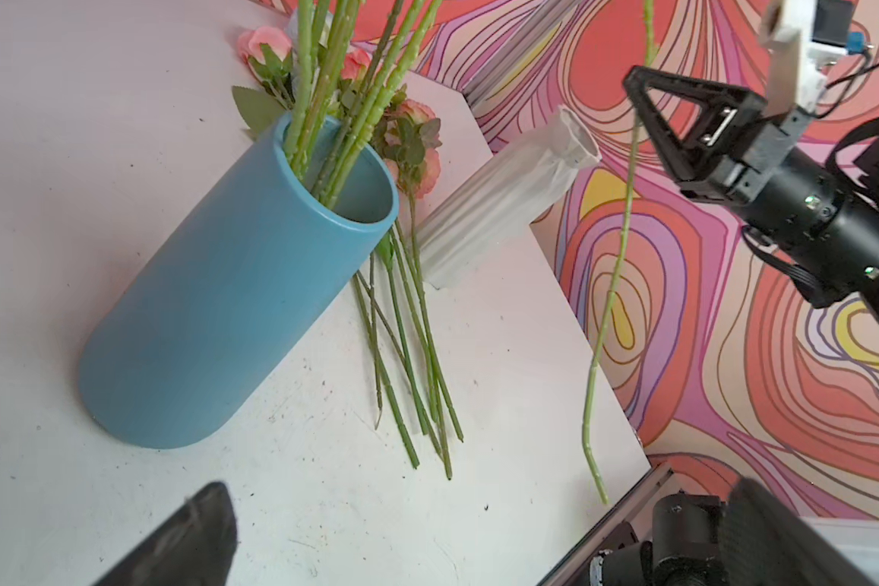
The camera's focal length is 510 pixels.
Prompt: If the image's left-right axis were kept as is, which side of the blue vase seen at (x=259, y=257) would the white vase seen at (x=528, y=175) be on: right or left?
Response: Right

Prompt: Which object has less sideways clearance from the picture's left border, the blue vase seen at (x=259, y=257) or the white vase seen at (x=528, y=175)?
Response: The blue vase

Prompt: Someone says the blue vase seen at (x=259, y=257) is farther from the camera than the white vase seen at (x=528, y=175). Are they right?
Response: No

